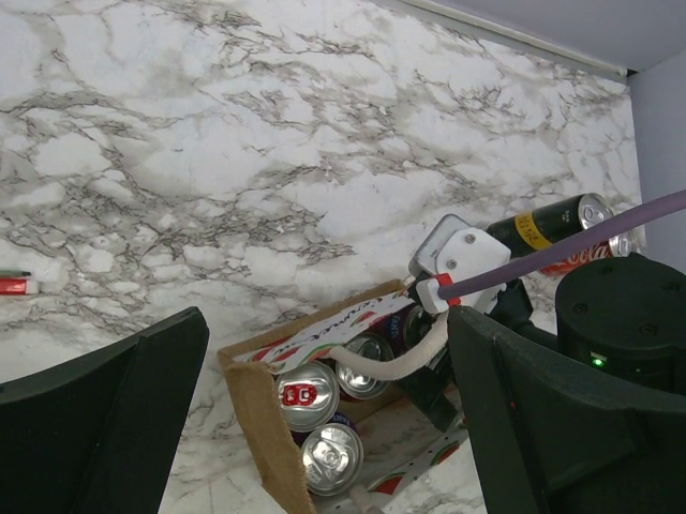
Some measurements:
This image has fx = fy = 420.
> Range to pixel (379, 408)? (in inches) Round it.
15 inches.
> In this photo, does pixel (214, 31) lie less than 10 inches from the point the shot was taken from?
Nope.
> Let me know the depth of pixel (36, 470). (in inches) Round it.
3 inches.
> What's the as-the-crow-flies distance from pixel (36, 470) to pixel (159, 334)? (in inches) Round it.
2 inches.
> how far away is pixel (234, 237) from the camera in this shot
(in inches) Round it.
17 inches.
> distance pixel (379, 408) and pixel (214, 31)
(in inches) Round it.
17 inches.
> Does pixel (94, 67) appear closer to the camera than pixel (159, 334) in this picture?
Nope.
